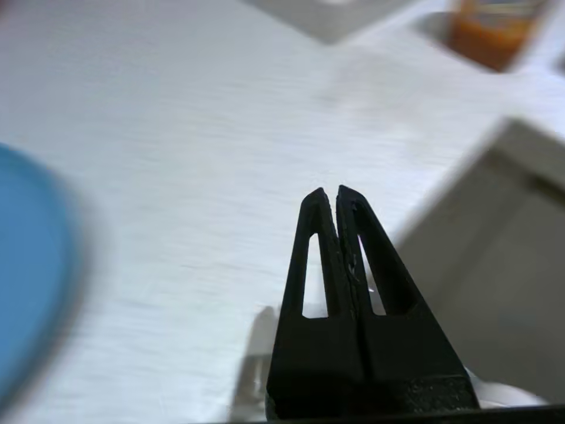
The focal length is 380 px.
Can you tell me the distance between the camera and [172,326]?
0.179 m

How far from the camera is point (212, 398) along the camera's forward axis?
0.159 meters

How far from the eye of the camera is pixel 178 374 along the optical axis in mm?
166

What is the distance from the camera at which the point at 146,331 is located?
0.583 ft

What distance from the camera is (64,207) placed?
222mm

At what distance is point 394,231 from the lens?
210 millimetres

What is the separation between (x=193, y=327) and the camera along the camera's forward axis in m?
0.178

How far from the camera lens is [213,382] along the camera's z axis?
0.163 m

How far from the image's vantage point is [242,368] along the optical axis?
0.546 feet
